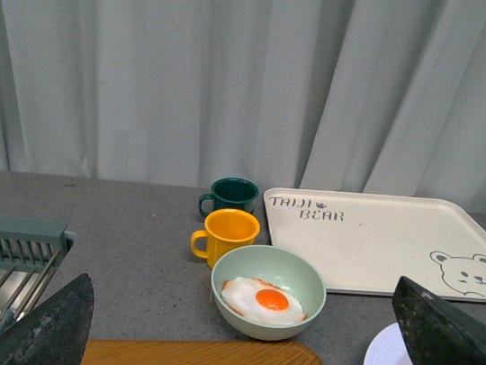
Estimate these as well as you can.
the pale green bowl at pixel [273, 265] lateral offset from the fingertips (cm; use signs: + is right) = +8
remaining stroke from the gripper tips to the yellow mug at pixel [232, 229] (cm) = 37
end effector to the pale green bowl at pixel [273, 265] axial (cm) = 30
